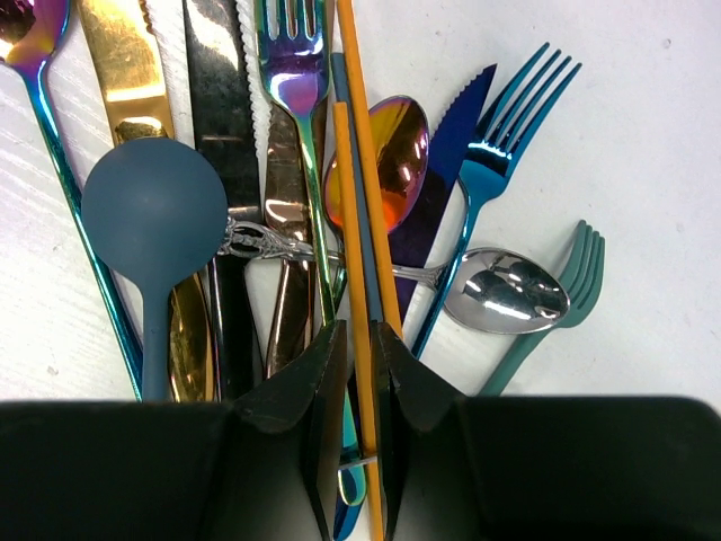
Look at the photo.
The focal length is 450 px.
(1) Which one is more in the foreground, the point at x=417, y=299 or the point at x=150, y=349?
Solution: The point at x=150, y=349, by the look of it.
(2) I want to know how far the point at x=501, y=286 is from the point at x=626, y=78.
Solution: I get 107 millimetres.
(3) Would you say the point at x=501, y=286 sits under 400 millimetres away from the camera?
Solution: Yes.
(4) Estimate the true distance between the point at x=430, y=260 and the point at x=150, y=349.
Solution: Around 107 millimetres.
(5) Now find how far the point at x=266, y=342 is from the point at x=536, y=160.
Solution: It comes to 131 millimetres.
